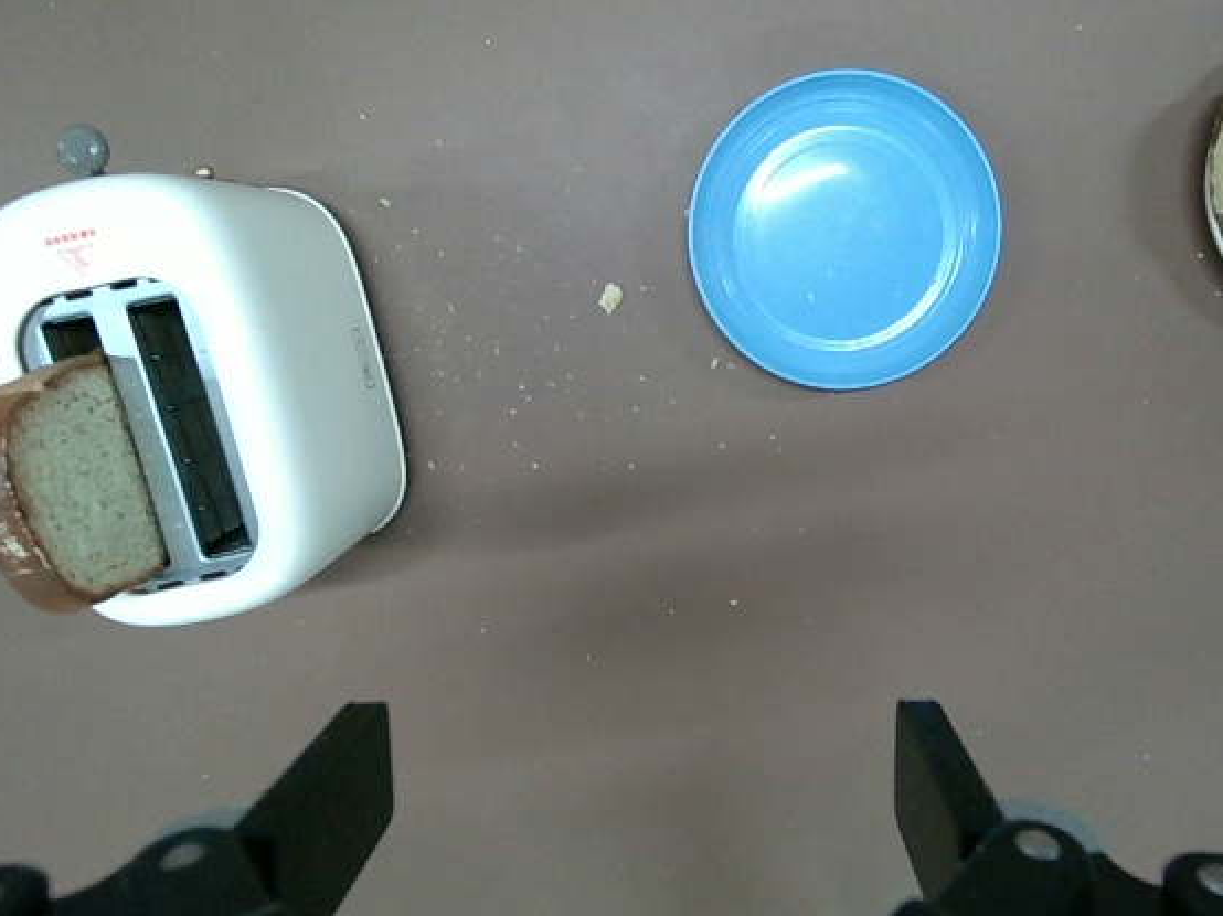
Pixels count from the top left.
> Width of the blue plate @ <848, 210> please. Tell me briefly.
About 19.8 cm, judging by the image.
> Tell me the distance from the viewpoint to the slice @ <71, 524>. Tell me briefly.
The camera is 36.7 cm from the slice @ <71, 524>.
> The brown crust @ <14, 550> and the toaster @ <215, 288>: which of them is farther from the lens? Tell me briefly.
The toaster, it's more distant.
> What's the depth of the blue plate @ <848, 210> in this frame? Tell me briefly.
It's 55.2 cm away.
